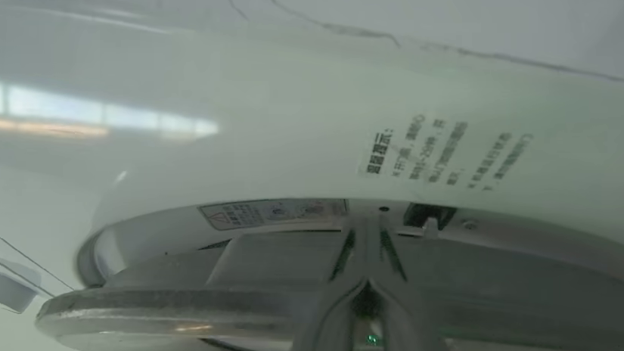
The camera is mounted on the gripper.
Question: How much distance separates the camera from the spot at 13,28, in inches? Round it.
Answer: 4 in

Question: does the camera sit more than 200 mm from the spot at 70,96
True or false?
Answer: false

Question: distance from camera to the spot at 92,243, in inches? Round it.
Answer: 8 in

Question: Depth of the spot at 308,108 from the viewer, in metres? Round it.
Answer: 0.11 m

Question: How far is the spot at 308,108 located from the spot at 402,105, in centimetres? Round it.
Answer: 3 cm

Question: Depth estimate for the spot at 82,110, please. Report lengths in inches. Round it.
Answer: 5 in

